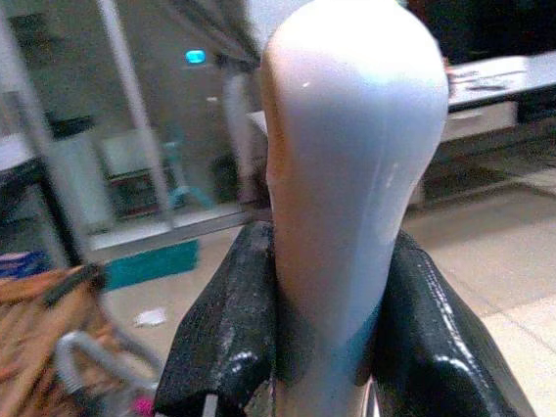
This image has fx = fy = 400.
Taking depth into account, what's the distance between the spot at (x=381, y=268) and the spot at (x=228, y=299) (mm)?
25
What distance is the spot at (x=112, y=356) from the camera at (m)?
0.967
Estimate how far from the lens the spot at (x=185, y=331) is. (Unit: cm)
6.4
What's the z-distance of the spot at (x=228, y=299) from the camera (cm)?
6.5
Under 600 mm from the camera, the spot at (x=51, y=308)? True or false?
False
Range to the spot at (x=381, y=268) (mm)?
64
